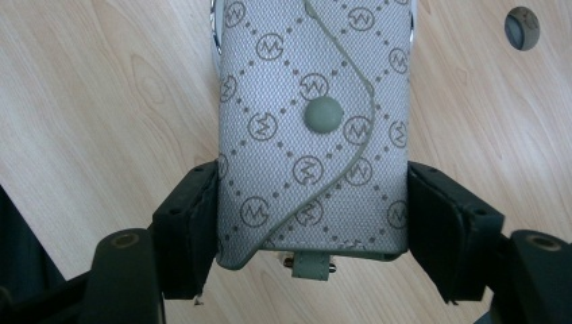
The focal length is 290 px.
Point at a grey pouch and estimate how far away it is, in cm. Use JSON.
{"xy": [315, 68], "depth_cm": 8.4}
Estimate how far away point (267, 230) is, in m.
0.084
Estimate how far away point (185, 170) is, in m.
0.247
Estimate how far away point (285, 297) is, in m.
0.266
